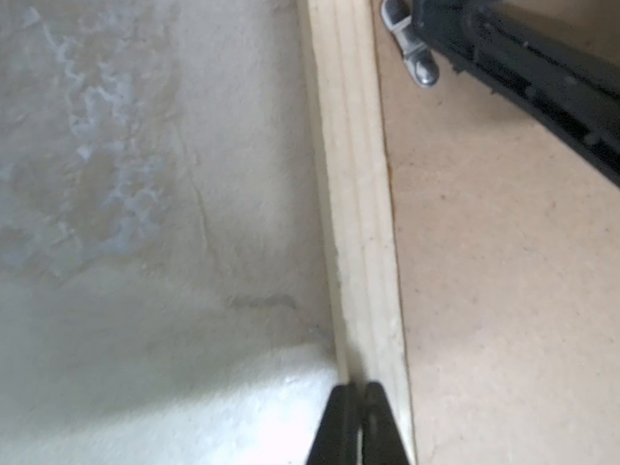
Range to the spot at pixel (214, 8)? Use millimetres. Tell me briefly.
=> Somewhere near 101 mm.
Which sits in front relative to the camera, the spot at pixel (105, 385) or the spot at pixel (501, 71)? Tell me briefly.
=> The closer one is the spot at pixel (501, 71).
What depth would a depth sensor at the camera report for the spot at pixel (43, 198)? Use millimetres. Tell me briefly.
=> Around 107 mm.
How far from the spot at pixel (112, 168) is the spot at pixel (214, 8)? Use millimetres. Tell me briefly.
=> I get 45 mm.
Is the spot at pixel (112, 168) less than 80 mm out from the lens?
=> No.
Give the depth of the spot at pixel (154, 368) relative to the camera. Use millimetres. Tell me briefly.
=> Somewhere near 117 mm.
Tell me how far into the scene the spot at pixel (403, 385) sits, measured from the camera. Use millimetres. Tell me briefly.
=> The depth is 110 mm.
